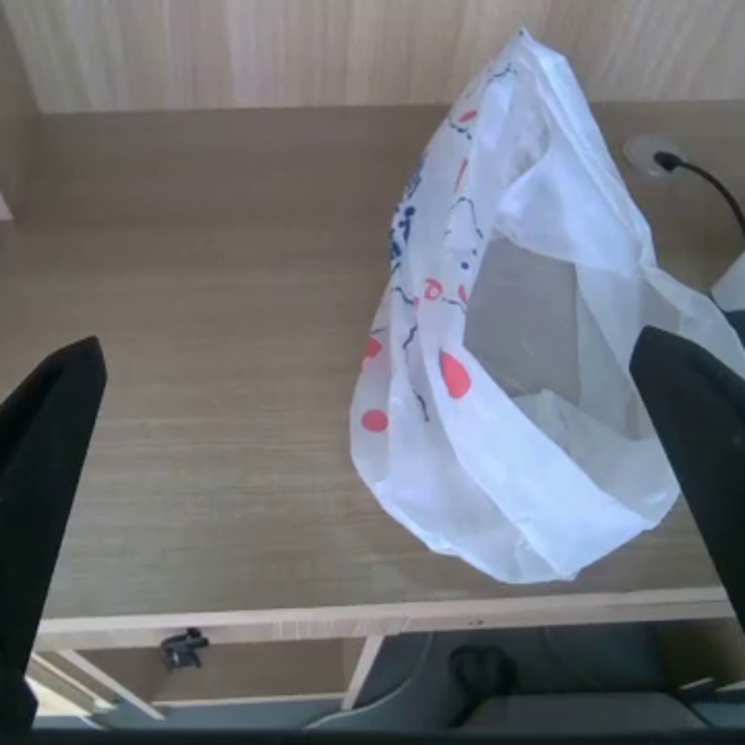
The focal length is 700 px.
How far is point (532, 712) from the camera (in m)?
0.962
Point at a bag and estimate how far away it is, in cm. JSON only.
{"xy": [505, 445], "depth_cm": 34.0}
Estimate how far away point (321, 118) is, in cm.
60.9
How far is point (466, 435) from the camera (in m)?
0.356
